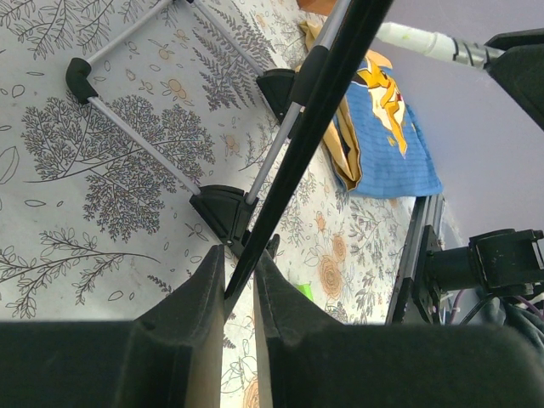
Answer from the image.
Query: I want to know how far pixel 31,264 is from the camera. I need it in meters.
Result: 0.153
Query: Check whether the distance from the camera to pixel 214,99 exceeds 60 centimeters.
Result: no
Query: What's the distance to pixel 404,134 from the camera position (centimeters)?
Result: 70.9
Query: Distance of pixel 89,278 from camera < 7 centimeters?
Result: no
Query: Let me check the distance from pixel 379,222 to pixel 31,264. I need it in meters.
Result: 0.426
